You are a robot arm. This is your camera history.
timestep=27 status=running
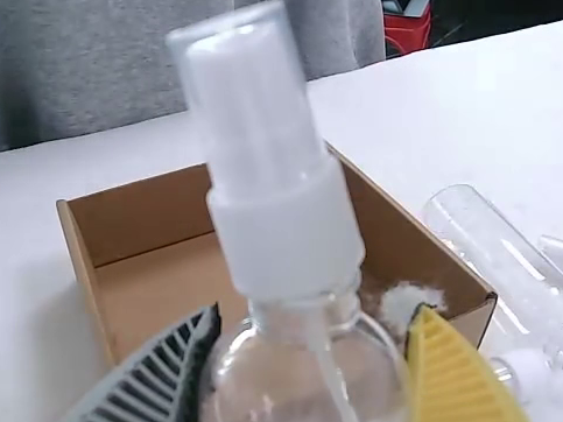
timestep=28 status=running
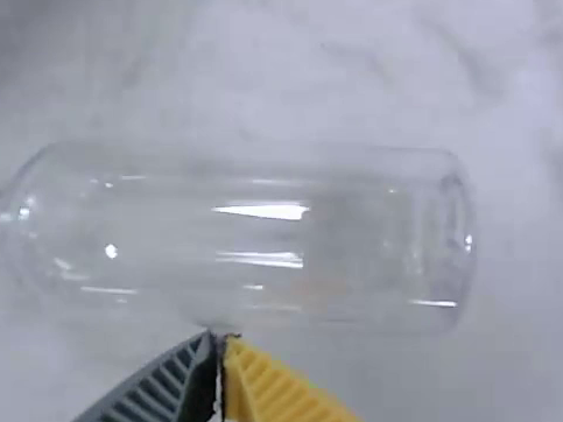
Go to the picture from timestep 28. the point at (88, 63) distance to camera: 14.6 cm
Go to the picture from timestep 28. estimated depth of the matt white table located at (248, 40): 14.1 cm
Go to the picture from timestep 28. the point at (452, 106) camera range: 14.1 cm
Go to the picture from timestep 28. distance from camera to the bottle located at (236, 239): 15.2 cm
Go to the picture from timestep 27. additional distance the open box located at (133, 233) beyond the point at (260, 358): 22.7 cm
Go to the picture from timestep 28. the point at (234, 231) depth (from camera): 15.2 cm
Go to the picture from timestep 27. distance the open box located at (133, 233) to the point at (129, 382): 24.1 cm
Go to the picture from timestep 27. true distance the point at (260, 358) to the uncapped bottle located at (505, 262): 24.1 cm
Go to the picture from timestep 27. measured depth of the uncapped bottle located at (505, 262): 30.3 cm
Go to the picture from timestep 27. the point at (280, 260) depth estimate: 9.1 cm
